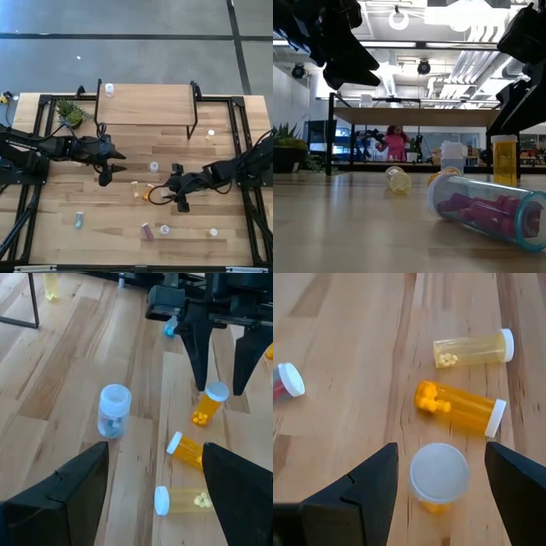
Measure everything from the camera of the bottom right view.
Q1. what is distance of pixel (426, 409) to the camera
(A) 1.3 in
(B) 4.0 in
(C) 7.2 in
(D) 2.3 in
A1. C

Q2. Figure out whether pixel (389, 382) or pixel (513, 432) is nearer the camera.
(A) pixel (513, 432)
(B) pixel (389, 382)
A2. A

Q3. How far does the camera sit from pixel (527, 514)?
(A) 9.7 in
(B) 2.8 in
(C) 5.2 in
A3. B

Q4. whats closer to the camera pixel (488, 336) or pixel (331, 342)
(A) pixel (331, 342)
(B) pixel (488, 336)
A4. B

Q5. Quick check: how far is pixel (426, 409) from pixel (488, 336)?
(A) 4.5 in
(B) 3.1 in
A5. B

